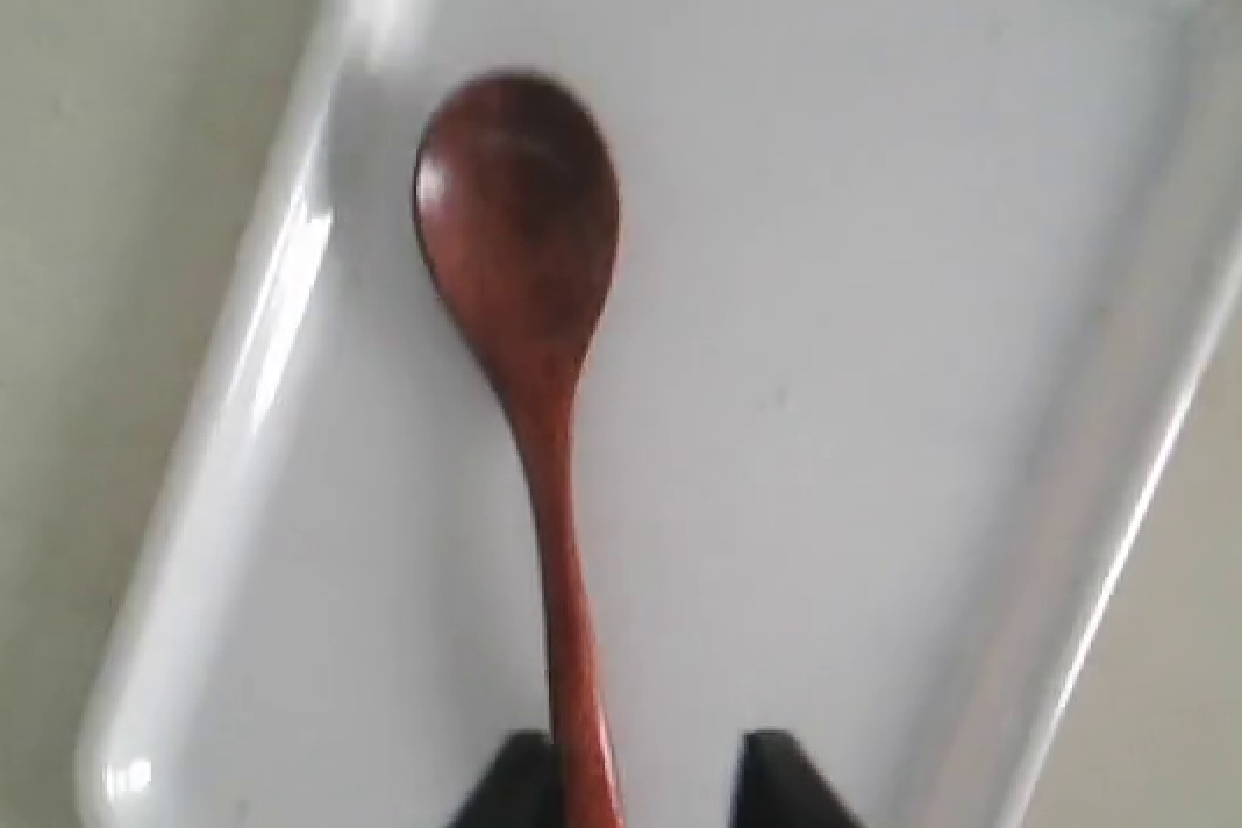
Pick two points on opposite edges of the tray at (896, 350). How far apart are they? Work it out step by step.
Real size ≈ 20.0 cm
Opposite edges: (231, 293), (1115, 585)
Size in the image = sqrt((1115 - 231)^2 + (585 - 293)^2) = 931 px
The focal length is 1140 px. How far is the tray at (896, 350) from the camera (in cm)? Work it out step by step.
Distance from the camera = focal length * real size / size in the image = 1140 * 20.0 / 931 = 24.5 cm
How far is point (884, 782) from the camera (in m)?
0.261
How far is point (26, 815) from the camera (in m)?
0.252
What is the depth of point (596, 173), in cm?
22.8
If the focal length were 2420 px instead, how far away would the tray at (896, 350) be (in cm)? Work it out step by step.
Distance from the camera = focal length * real size / size in the image = 2420 * 20.0 / 931 = 52.0 cm
